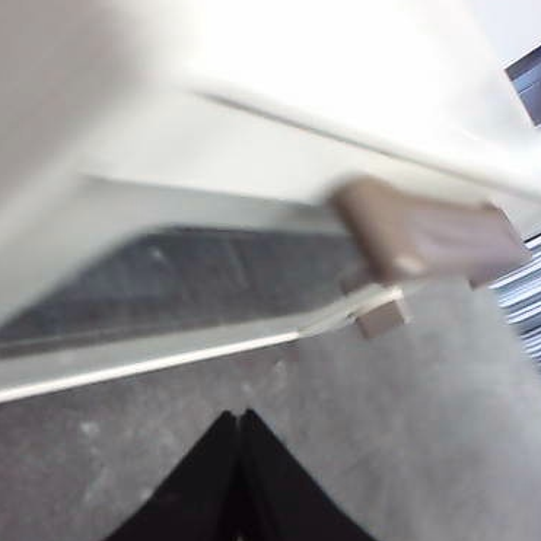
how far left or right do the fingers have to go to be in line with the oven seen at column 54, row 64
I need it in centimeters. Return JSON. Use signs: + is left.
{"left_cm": 2.8}
